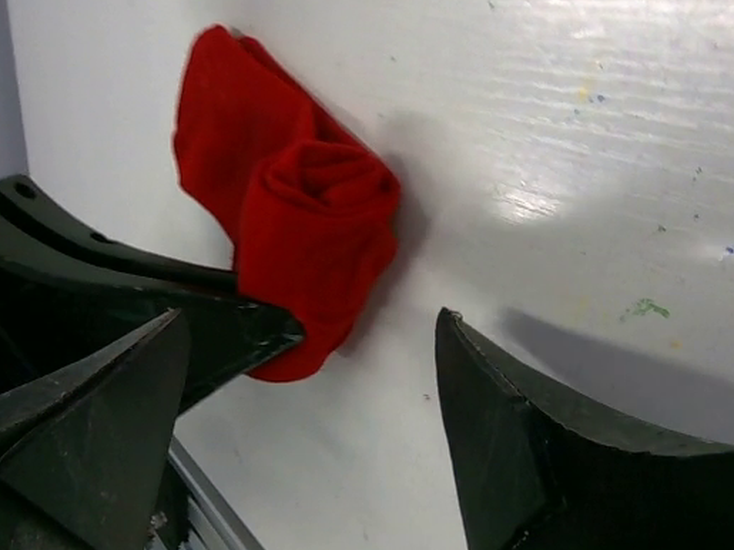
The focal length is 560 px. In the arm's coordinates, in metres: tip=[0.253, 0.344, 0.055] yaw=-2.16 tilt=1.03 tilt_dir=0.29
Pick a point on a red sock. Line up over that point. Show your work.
Red sock: at (304, 200)
Going straight down, the gripper lands at: (424, 292)
Gap right in the picture: about -0.019 m
Gap up in the picture: about 0.030 m
Picture right, in the arm's axes = (cos(yaw), sin(yaw)) = (cos(-2.16), sin(-2.16)) = (-0.556, -0.831)
Picture up, in the arm's axes = (-sin(yaw), cos(yaw)) = (0.831, -0.556)
Move = gap right * picture right + gap up * picture up = -0.019 * (-0.556, -0.831) + 0.030 * (0.831, -0.556) = (0.035, -0.001) m
New position = tip + move = (0.253, 0.344) + (0.035, -0.001) = (0.288, 0.343) m
Length of the move = sqrt(0.035^2 + (-0.001)^2) = 0.035 m
Lined up already (within 0.02 m)? 0.035 >= 0.02, so no
